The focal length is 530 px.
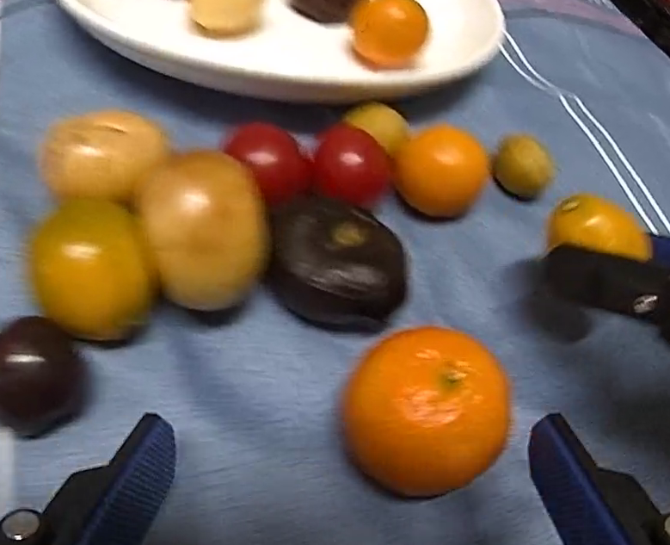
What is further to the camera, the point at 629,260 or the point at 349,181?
the point at 349,181

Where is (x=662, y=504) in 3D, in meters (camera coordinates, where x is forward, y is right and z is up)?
(0.145, 0.114, -0.081)

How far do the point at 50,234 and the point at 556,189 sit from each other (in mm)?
213

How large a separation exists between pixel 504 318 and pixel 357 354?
59 mm

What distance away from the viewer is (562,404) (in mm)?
168

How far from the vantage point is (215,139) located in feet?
0.660

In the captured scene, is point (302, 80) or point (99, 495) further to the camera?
point (302, 80)

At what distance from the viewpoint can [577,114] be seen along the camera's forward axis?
27.4 cm

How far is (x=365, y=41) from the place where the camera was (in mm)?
228

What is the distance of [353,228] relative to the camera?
164 mm

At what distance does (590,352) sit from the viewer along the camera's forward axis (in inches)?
7.27

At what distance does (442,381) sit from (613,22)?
0.432 meters

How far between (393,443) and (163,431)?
0.053m

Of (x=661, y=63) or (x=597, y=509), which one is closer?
(x=597, y=509)

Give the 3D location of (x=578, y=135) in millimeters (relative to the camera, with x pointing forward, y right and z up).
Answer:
(263, 134, 76)

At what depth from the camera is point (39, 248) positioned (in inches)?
4.85

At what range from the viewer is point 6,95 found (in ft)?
0.627

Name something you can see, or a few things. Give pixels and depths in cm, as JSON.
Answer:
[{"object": "orange", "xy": [424, 411], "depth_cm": 12.0}]
